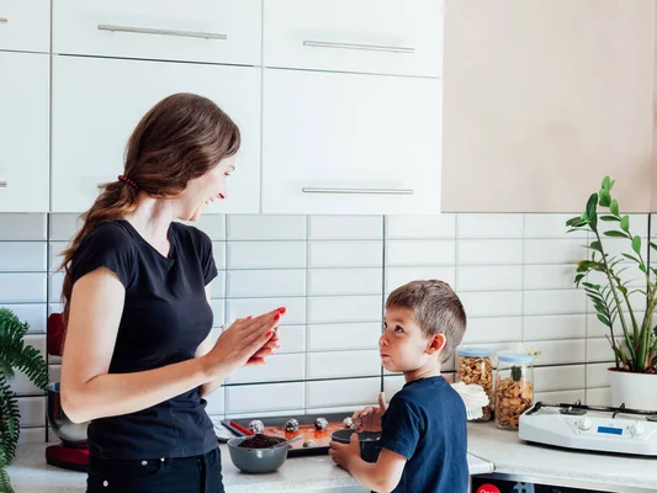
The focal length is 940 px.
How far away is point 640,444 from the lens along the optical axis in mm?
2554

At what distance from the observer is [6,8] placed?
217 cm

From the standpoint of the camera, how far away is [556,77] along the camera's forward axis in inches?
124

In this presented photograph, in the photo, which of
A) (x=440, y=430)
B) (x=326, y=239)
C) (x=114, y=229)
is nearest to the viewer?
(x=114, y=229)

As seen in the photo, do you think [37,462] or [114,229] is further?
[37,462]

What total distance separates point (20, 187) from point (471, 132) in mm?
1469

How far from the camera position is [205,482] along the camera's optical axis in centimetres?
189

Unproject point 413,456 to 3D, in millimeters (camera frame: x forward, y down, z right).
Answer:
(2125, 476, 193)

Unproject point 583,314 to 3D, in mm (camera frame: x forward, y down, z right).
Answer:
(3206, 234, 874)

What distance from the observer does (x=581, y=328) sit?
3.21 m

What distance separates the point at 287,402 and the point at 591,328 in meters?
1.10

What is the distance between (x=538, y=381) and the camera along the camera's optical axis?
10.4ft

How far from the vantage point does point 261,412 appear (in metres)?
2.86

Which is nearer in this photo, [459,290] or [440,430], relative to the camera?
[440,430]

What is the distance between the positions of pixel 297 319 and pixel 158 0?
1070 millimetres

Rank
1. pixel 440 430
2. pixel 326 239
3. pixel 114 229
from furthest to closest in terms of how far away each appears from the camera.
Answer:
pixel 326 239
pixel 440 430
pixel 114 229

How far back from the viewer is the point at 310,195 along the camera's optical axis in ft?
8.03

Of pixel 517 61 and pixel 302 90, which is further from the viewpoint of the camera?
pixel 517 61

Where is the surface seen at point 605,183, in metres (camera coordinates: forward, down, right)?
(2.95, -0.20, 0.87)

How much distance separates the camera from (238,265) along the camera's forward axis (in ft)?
9.23

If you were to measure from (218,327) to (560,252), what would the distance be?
1.19 m

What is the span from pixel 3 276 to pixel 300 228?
0.87m

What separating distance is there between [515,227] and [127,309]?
5.47ft
